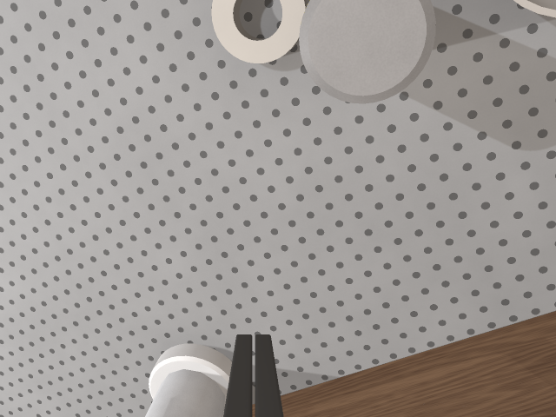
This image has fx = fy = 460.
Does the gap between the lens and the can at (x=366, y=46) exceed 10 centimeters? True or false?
true

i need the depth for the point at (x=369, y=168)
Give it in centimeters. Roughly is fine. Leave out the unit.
34

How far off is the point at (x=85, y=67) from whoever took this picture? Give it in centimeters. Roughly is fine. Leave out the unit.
34

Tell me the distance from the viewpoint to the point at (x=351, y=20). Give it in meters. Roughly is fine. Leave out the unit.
0.18

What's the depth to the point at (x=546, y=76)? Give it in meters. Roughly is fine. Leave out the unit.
0.30

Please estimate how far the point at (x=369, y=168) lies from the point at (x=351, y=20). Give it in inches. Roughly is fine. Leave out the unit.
7

